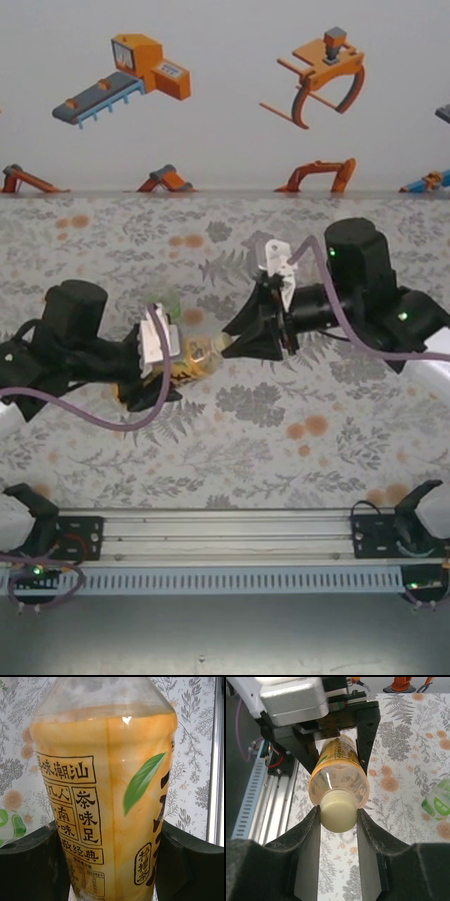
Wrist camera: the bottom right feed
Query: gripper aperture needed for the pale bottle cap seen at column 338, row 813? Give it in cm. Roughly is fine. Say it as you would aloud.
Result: Three centimetres.
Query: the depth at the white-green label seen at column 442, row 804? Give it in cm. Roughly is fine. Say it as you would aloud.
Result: Thirty-six centimetres.
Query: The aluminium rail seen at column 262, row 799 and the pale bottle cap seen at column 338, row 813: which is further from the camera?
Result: The aluminium rail.
